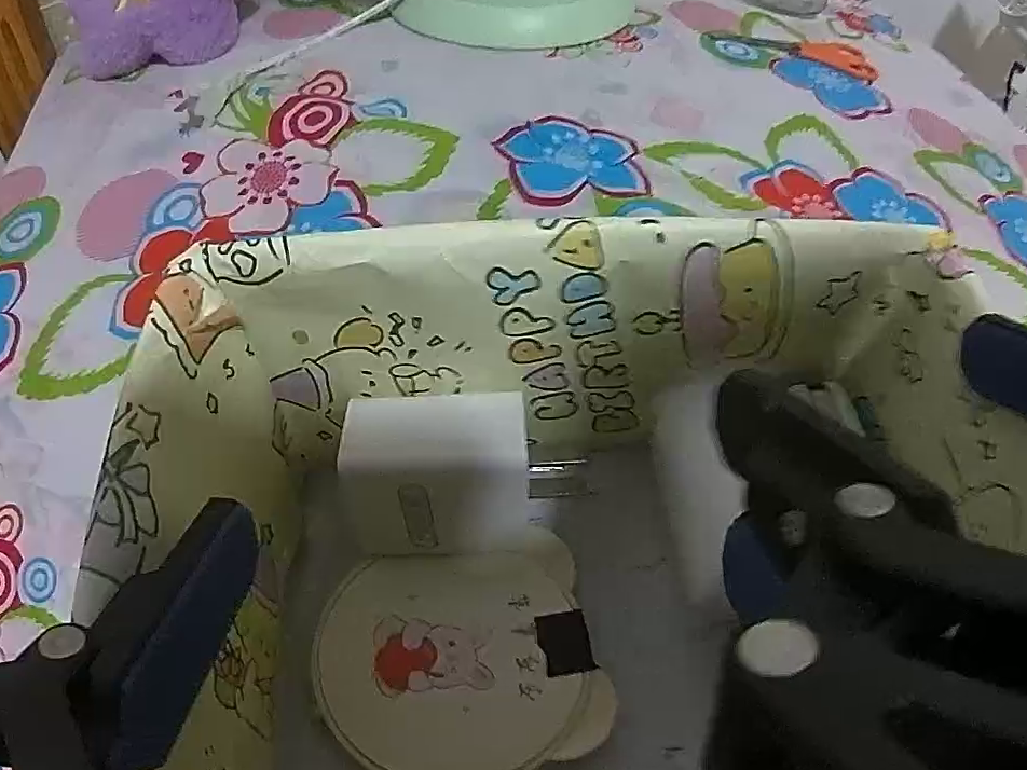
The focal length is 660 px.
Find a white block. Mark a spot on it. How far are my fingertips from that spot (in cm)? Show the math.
Where the fingertips would meet: pixel (483, 500), depth: about 13.1 cm
White block: pixel (433, 471), depth: about 14.9 cm
Ahead = object depth - fingertip depth = 14.9 - 13.1 = 1.8 cm
Right of the fingertips: about -1.1 cm
Down from the fingertips: about -0.2 cm
Straight-line distance = sqrt(ahead^2 + right^2 + down^2) = sqrt(1.8^2 + (-1.1)^2 + (-0.2)^2) = 2.1 cm
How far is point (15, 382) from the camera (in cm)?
22.7
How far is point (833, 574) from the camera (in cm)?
6.6
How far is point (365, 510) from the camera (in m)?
0.157
